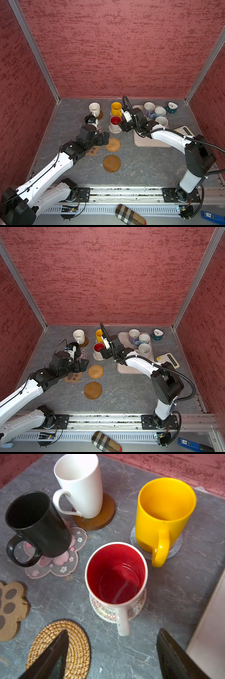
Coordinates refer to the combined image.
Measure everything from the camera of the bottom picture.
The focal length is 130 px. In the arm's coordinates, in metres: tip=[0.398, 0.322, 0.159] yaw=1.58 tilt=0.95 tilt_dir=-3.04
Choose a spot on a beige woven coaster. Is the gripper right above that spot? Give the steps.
Beige woven coaster: pixel (137, 609)
Going straight down, the gripper lands at: (120, 635)
Gap right in the picture ≈ 0.031 m
Gap up in the picture ≈ 0.039 m
Picture right, in the arm's axes = (cos(yaw), sin(yaw)) = (cos(1.58), sin(1.58)) = (-0.009, 1.000)
Picture up, in the arm's axes = (-sin(yaw), cos(yaw)) = (-1.000, -0.009)
Move = gap right × picture right + gap up × picture up = 0.031 × (-0.009, 1.000) + 0.039 × (-1.000, -0.009) = (-0.039, 0.031) m
Goal = tip + move = (0.398, 0.322) + (-0.039, 0.031) = (0.359, 0.353) m
Length of the move = √((-0.039)² + 0.031²) = 0.050 m
Lined up (within 0.02 m)? 0.050 ≥ 0.02, so no
